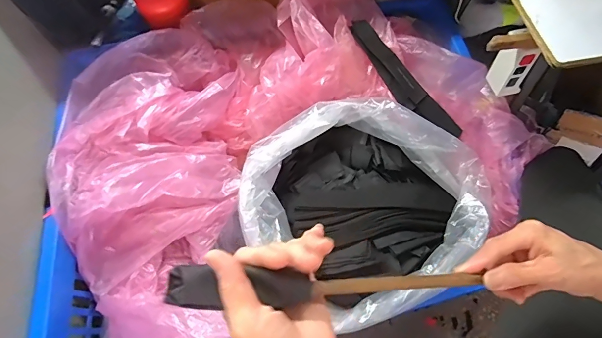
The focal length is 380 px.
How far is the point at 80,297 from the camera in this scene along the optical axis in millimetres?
697

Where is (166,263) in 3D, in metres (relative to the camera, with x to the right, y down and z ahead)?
(-0.246, 0.173, 0.745)

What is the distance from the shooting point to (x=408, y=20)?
789mm

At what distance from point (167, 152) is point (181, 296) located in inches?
19.64

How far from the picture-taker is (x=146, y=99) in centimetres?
71.6

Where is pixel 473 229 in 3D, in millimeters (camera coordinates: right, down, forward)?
(275, 95, 580)

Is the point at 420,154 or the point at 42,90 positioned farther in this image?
the point at 42,90

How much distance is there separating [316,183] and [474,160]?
0.272m

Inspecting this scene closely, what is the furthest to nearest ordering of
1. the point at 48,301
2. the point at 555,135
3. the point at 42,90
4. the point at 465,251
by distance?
the point at 555,135, the point at 42,90, the point at 48,301, the point at 465,251

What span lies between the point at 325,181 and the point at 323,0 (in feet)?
1.170

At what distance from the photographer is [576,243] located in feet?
1.080

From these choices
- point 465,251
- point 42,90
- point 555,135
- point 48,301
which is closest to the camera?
point 465,251

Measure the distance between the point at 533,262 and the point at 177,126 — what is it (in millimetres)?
616

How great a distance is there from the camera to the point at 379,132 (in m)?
0.658

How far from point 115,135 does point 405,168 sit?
1.734 ft

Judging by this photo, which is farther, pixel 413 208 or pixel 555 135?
pixel 555 135

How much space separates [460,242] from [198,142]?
1.681 ft

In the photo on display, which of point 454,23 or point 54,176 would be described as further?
point 454,23

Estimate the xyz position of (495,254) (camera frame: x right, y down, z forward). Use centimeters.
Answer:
(18.6, 8.1, 34.7)

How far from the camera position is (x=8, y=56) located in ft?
2.181

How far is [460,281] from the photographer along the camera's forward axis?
1.147ft

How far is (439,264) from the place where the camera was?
54.7cm

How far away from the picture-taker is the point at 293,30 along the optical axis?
695 mm
